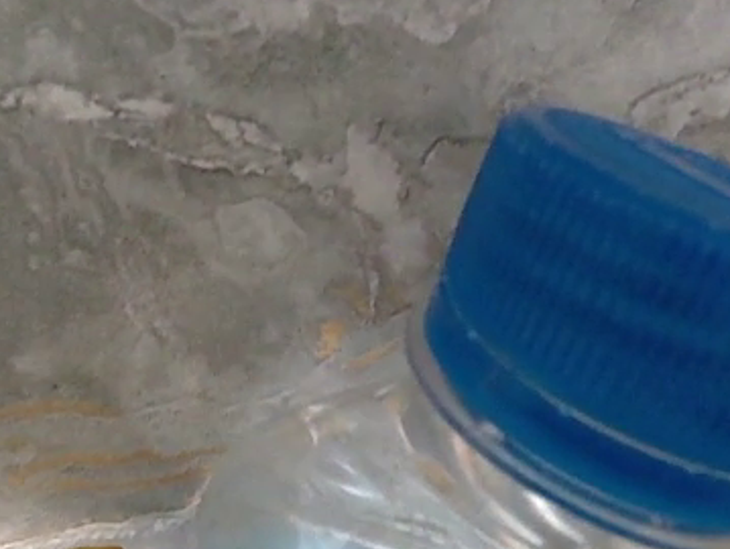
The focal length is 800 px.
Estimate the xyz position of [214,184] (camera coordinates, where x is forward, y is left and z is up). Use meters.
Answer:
(0.085, 0.016, 0.010)

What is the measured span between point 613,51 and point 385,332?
39 millimetres

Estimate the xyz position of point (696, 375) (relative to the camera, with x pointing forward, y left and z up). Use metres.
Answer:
(0.070, -0.030, -0.009)

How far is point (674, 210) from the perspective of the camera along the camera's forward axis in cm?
6.8

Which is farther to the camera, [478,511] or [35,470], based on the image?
[35,470]

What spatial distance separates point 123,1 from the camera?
7.8cm

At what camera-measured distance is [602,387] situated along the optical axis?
0.071 metres

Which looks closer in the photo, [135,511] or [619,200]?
[619,200]

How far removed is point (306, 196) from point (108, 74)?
23mm

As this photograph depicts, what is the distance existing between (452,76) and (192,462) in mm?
56

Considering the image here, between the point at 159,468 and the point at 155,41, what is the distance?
5.2 centimetres

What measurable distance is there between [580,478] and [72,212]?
0.060 m

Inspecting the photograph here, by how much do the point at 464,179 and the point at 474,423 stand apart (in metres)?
0.025

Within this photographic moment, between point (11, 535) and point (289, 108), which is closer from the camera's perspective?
point (289, 108)

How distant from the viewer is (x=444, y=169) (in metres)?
0.083

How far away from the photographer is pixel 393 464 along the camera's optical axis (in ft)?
0.277

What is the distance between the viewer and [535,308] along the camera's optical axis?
7.3cm

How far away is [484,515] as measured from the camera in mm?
78

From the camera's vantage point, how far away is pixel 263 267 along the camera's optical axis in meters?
0.089

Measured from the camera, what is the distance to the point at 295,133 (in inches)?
3.25

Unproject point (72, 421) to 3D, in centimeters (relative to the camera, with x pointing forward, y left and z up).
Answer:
(9.8, 3.5, -1.8)
